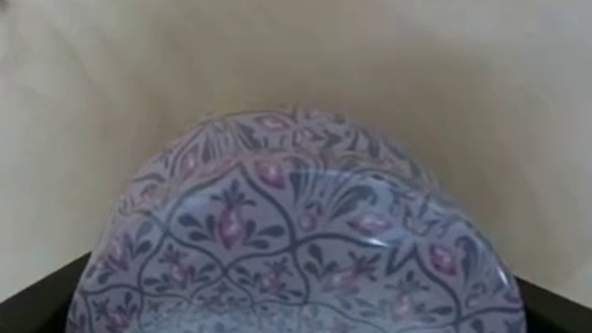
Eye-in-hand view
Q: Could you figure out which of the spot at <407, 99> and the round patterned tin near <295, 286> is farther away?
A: The spot at <407, 99>.
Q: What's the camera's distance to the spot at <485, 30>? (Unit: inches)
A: 4 in.
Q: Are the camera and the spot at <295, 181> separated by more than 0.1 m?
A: No.
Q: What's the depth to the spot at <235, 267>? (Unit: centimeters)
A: 6 cm.
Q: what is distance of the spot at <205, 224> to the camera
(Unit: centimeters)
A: 6 cm.
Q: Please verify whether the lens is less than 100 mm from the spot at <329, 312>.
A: Yes.
